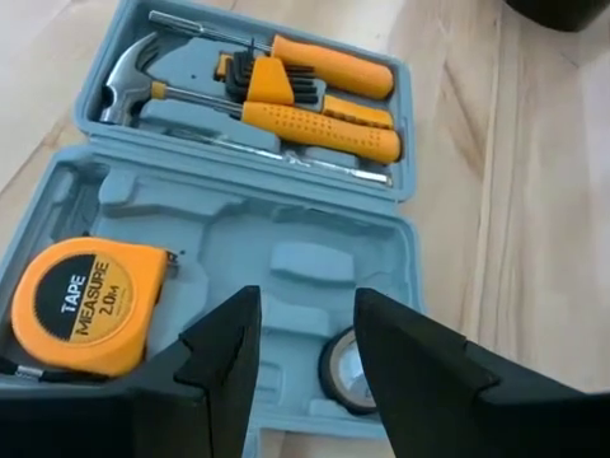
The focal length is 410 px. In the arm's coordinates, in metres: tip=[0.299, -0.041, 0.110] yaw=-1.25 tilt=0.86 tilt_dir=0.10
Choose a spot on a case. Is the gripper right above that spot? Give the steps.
Case: at (287, 227)
Spot straight below the gripper: (242, 373)
Offset right in the image ≈ 0.020 m
Offset up in the image ≈ 0.080 m
Image right, in the arm's axes = (cos(yaw), sin(yaw)) = (cos(-1.25), sin(-1.25)) = (0.315, -0.949)
Image up, in the arm's axes = (-sin(yaw), cos(yaw)) = (0.949, 0.315)
Move = offset right * image right + offset up * image up = 0.020 * (0.315, -0.949) + 0.080 * (0.949, 0.315) = (0.082, 0.006) m
Target = tip + move = (0.299, -0.041) + (0.082, 0.006) = (0.381, -0.035) m
Length of the move = sqrt(0.082^2 + 0.006^2) = 0.082 m
Lined up (within 0.02 m)? 0.082 >= 0.02, so no
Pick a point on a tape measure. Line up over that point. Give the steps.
Tape measure: at (89, 288)
Spot straight below the gripper: (242, 373)
Offset right in the image ≈ -0.075 m
Offset up in the image ≈ 0.029 m
Image right, in the arm's axes = (cos(yaw), sin(yaw)) = (cos(-1.25), sin(-1.25)) = (0.315, -0.949)
Image up, in the arm's axes = (-sin(yaw), cos(yaw)) = (0.949, 0.315)
Move = offset right * image right + offset up * image up = -0.075 * (0.315, -0.949) + 0.029 * (0.949, 0.315) = (0.004, 0.080) m
Target = tip + move = (0.299, -0.041) + (0.004, 0.080) = (0.303, 0.039) m
Length of the move = sqrt(0.004^2 + 0.080^2) = 0.080 m
Already lined up (within 0.02 m)? 0.080 >= 0.02, so no
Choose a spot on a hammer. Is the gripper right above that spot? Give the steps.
Hammer: at (301, 126)
Spot straight below the gripper: (242, 373)
Offset right in the image ≈ 0.026 m
Offset up in the image ≈ 0.144 m
Image right, in the arm's axes = (cos(yaw), sin(yaw)) = (cos(-1.25), sin(-1.25)) = (0.315, -0.949)
Image up, in the arm's axes = (-sin(yaw), cos(yaw)) = (0.949, 0.315)
Move = offset right * image right + offset up * image up = 0.026 * (0.315, -0.949) + 0.144 * (0.949, 0.315) = (0.145, 0.021) m
Target = tip + move = (0.299, -0.041) + (0.145, 0.021) = (0.444, -0.020) m
Length of the move = sqrt(0.145^2 + 0.021^2) = 0.147 m
Lined up (within 0.02 m)? 0.147 >= 0.02, so no
